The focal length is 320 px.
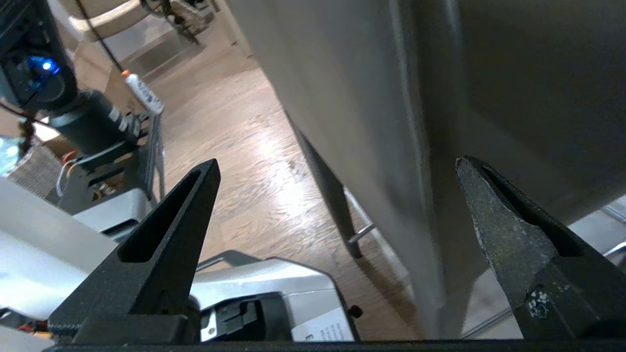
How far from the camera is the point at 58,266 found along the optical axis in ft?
0.873

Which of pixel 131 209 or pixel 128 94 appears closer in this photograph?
pixel 131 209

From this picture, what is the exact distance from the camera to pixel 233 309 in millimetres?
655

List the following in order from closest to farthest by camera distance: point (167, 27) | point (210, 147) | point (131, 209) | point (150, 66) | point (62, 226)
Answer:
point (62, 226), point (131, 209), point (210, 147), point (150, 66), point (167, 27)

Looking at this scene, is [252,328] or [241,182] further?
[241,182]

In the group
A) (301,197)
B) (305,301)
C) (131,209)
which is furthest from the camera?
(301,197)

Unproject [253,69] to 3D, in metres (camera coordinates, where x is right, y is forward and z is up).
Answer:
(-0.339, 1.737, 0.590)

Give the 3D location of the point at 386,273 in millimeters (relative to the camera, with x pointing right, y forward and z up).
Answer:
(183, 803, -247)

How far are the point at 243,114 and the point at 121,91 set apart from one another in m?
0.616

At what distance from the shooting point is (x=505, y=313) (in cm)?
67.1

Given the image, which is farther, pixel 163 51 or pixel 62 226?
pixel 163 51

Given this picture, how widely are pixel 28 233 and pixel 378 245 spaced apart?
751 millimetres

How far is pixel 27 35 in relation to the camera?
0.399 meters

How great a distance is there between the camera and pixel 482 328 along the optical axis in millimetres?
666

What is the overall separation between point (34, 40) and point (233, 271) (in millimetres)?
508

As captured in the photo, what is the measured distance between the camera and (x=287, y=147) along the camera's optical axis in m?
1.233

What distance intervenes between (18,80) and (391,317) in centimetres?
78.7

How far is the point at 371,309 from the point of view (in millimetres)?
759

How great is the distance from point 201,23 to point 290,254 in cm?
210.8

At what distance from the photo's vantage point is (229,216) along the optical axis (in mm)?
1106

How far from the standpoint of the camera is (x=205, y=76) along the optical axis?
73.70 inches

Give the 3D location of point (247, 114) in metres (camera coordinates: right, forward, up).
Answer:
(-0.311, 1.471, 0.287)

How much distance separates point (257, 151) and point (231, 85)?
59.7 centimetres
